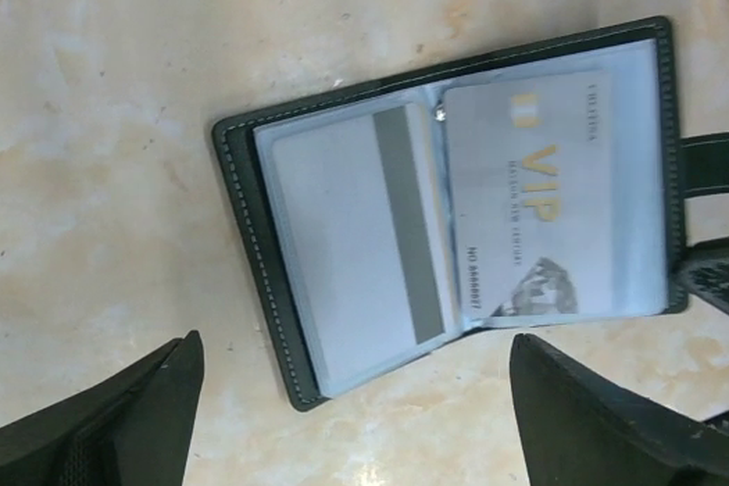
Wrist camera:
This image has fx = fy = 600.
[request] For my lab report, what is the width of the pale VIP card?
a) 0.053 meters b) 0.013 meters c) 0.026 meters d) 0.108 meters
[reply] a
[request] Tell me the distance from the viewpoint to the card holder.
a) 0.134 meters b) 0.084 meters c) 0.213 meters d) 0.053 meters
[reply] c
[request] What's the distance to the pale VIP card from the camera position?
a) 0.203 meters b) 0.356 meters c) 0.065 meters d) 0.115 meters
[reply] a
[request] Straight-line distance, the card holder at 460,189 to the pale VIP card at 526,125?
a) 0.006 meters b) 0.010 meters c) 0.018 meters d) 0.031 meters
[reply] d
